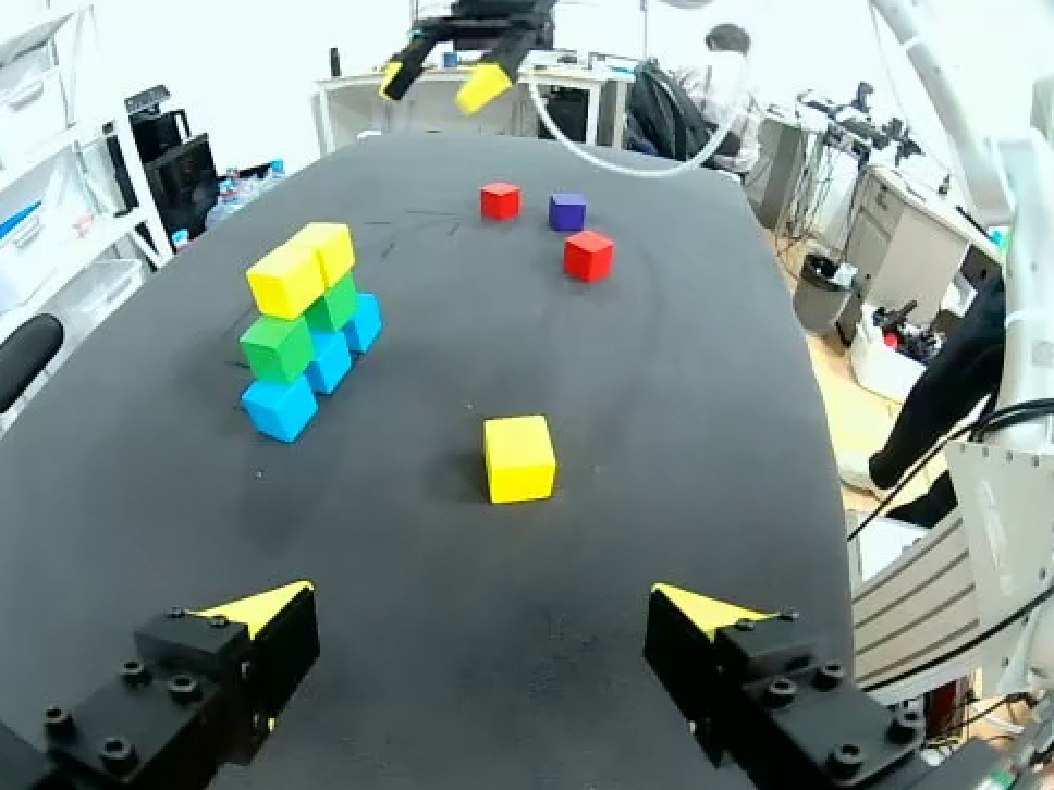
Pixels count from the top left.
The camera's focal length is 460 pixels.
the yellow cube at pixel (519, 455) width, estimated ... 32 millimetres.
